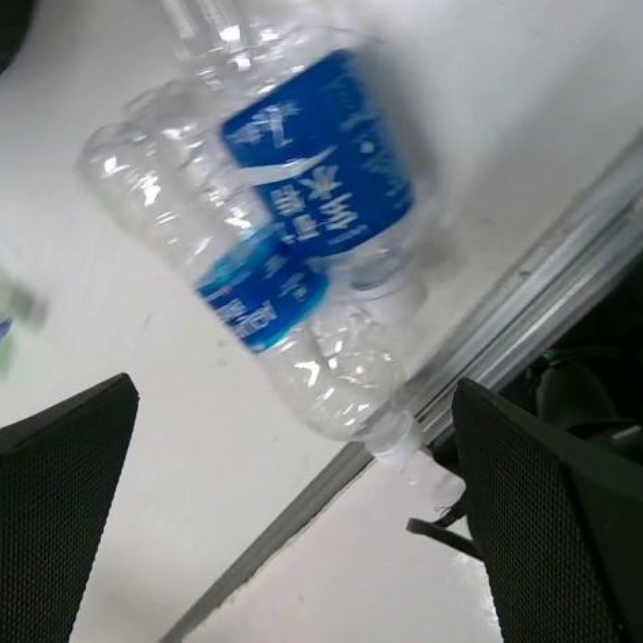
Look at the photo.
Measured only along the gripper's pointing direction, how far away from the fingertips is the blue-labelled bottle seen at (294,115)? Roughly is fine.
Roughly 10cm.
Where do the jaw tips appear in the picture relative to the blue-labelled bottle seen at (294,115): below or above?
Below.
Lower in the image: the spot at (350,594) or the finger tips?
The spot at (350,594).
